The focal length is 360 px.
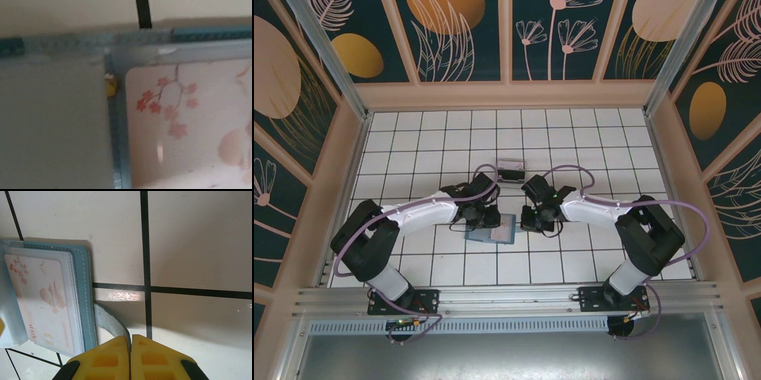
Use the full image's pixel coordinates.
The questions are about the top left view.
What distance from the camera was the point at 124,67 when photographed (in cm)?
10.8

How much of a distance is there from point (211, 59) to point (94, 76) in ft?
0.121

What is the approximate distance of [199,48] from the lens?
4.37 inches

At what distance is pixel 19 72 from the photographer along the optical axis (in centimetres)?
10.5

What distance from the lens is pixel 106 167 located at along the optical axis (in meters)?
0.117

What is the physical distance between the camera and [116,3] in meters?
0.105

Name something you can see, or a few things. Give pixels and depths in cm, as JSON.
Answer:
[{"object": "teal bifold", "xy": [5, 155], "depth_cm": 10.9}, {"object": "pale pink credit card", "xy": [213, 135], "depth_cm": 11.3}]

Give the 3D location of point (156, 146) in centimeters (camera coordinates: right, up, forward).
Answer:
(1.0, -1.6, 11.1)

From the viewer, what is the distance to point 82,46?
106mm

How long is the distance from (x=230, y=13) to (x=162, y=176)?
0.057 m

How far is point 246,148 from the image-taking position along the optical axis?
0.384ft

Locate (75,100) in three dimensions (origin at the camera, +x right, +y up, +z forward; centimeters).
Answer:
(-1.5, -0.2, 11.0)

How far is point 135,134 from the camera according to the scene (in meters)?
0.110

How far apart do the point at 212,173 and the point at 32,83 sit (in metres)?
0.063
